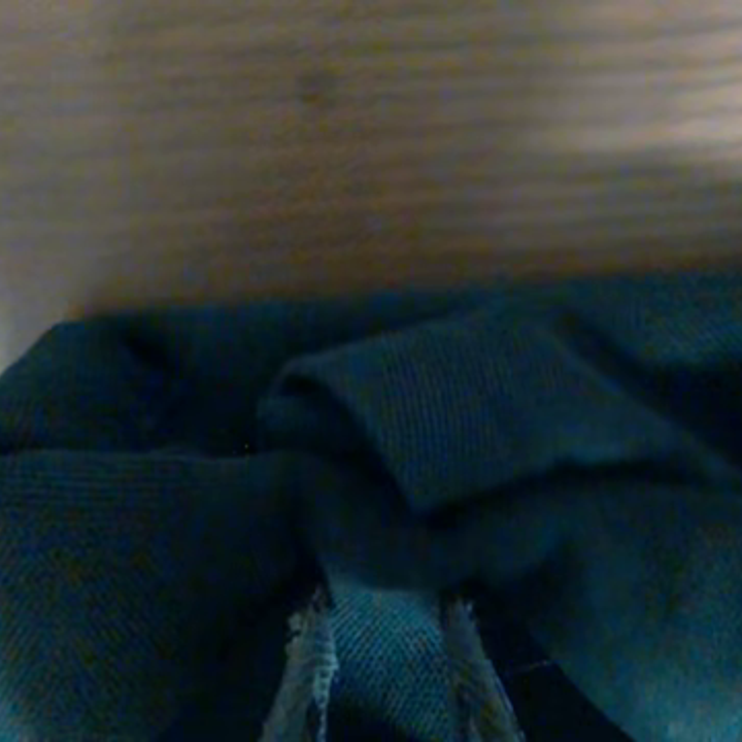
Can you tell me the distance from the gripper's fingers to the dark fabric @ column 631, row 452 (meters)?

0.044

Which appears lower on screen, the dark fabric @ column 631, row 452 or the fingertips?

the fingertips

